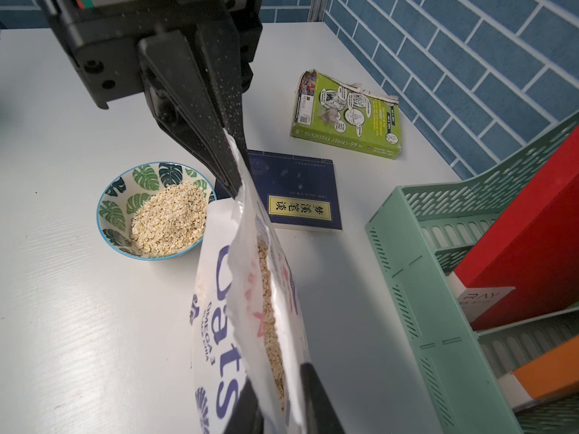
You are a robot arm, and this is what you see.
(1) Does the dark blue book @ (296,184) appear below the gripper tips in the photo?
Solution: No
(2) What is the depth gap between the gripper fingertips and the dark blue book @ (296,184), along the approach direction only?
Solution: ~32.2 centimeters
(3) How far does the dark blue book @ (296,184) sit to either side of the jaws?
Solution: Right: 2.9 centimeters
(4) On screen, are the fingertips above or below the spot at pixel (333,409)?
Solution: Above
